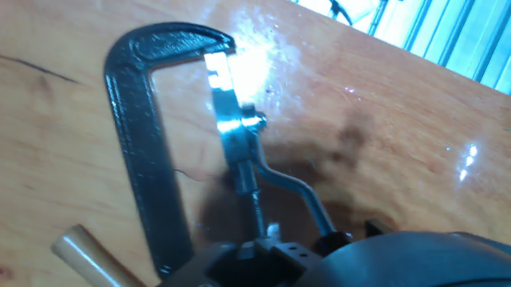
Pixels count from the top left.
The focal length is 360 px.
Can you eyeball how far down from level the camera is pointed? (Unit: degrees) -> 84 deg
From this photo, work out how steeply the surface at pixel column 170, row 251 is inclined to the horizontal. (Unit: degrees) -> 3 deg
